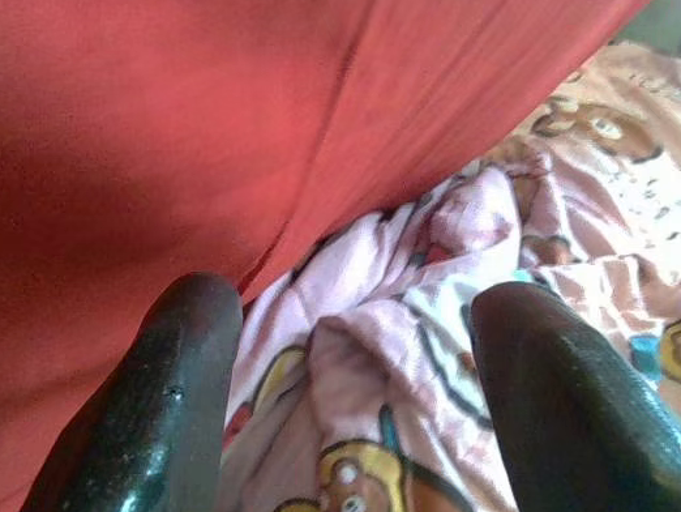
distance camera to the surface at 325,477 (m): 0.324
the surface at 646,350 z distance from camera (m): 0.444
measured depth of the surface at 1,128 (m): 0.066
